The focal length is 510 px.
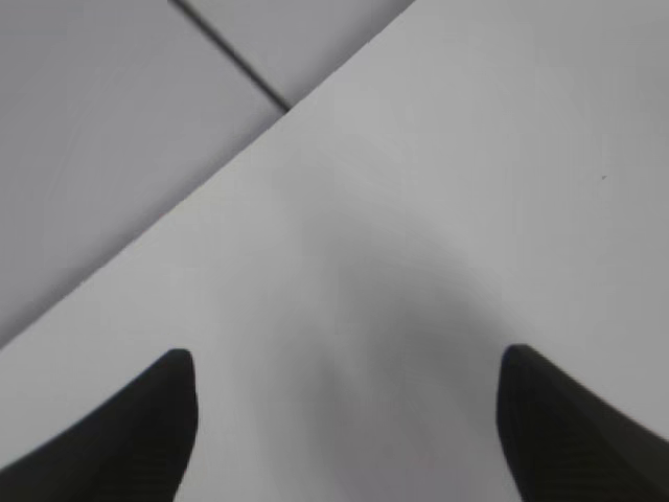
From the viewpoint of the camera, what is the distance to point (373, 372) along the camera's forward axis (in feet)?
0.886

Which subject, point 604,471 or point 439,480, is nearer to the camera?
point 604,471

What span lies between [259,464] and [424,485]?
9.6 centimetres

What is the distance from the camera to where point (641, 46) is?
259 mm

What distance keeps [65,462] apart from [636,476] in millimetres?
81

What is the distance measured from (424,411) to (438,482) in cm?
3.1

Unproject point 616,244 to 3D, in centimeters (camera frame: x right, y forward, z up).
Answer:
(12.6, 23.3, -0.5)

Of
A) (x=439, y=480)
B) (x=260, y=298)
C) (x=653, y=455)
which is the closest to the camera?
(x=653, y=455)

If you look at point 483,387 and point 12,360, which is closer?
point 483,387

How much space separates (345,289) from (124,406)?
8.26 inches

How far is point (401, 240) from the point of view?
0.290 metres

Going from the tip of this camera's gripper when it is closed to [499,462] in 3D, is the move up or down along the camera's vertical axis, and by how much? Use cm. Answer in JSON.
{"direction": "down", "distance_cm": 6.5}

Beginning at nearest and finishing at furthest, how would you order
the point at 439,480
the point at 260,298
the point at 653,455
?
the point at 653,455 → the point at 439,480 → the point at 260,298

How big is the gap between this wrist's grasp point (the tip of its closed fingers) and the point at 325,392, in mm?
168

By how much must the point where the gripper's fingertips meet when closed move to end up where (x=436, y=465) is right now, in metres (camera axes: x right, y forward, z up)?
(0.044, 0.120, -0.072)

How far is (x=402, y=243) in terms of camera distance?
289mm

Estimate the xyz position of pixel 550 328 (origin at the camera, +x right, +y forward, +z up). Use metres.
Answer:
(0.098, 0.234, -0.043)

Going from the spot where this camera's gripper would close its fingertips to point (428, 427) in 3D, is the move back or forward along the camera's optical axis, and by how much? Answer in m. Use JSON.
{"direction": "forward", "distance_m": 0.127}

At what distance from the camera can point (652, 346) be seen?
0.213m

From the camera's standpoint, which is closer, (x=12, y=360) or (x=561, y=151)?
(x=561, y=151)

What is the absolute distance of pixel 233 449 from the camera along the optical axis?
11.73 inches

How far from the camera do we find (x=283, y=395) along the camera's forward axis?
0.293m

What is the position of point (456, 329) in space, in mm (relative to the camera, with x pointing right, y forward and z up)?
(61, 256, -48)

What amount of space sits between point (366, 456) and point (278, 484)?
54 millimetres

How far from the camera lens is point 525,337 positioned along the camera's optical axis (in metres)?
0.239

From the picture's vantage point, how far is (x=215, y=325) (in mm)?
338

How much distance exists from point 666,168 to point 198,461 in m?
0.293
